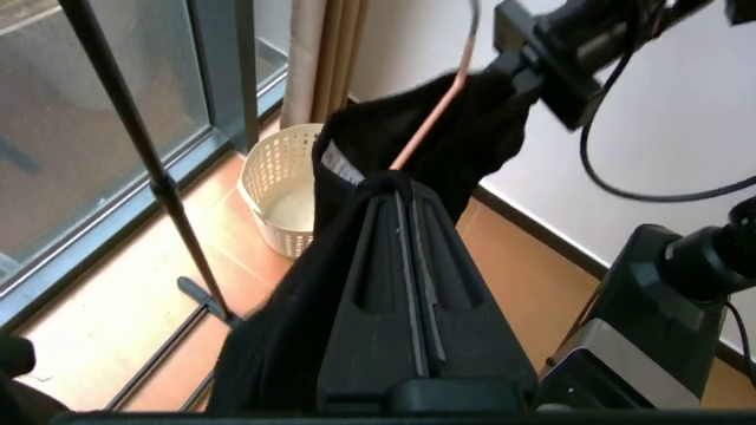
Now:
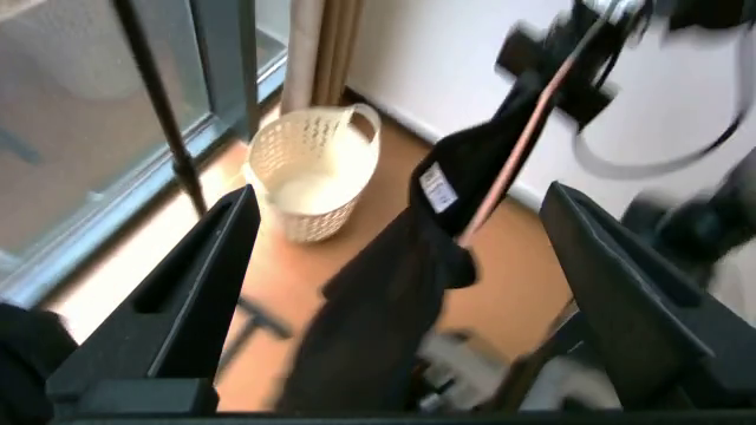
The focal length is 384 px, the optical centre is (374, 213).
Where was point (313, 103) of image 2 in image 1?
[312, 118]
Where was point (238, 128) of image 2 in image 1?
[236, 141]
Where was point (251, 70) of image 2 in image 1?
[250, 83]
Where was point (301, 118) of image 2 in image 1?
[300, 132]
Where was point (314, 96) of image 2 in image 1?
[314, 111]
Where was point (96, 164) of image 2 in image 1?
[90, 175]
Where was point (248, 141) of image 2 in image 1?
[246, 154]
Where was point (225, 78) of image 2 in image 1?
[224, 91]
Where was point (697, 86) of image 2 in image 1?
[703, 108]
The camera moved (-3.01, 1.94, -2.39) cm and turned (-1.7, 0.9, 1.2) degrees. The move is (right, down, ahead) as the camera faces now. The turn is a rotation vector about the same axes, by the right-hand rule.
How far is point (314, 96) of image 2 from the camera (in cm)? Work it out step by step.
Same point in image 1: (314, 111)
Lens distortion: small
With the camera's turn undone = (314, 111) rotated by (1.7, -0.9, -1.2) degrees = (305, 100)
Parallax in x = 305 - 314 = -9 px, too small to triangulate
Depth ≈ 148.9 cm
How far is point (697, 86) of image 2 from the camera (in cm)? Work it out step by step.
Same point in image 1: (703, 108)
Lens distortion: small
With the camera's turn undone = (703, 108) rotated by (1.7, -0.9, -1.2) degrees = (693, 90)
Parallax in x = 693 - 697 = -4 px, too small to triangulate
Depth ≈ 103.8 cm
